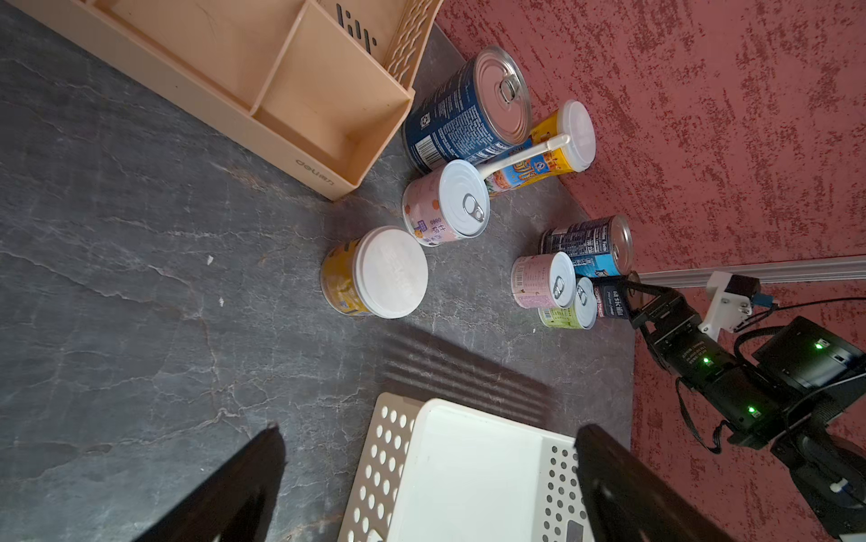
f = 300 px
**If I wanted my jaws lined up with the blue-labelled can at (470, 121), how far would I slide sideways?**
Looks like 3.8 cm right.

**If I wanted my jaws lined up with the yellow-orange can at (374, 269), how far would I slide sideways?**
Looks like 4.0 cm left.

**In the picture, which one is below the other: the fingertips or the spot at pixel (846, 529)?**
In the picture, the spot at pixel (846, 529) is below the fingertips.

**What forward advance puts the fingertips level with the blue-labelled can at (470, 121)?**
About 24.4 cm, forward only.

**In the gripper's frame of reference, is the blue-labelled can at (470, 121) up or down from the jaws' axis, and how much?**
The gripper should go 7.5 cm up.

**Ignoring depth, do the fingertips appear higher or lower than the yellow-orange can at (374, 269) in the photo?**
The fingertips are lower in the photo.

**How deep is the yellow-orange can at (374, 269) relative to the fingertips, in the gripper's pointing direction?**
About 13.4 cm, forward only.

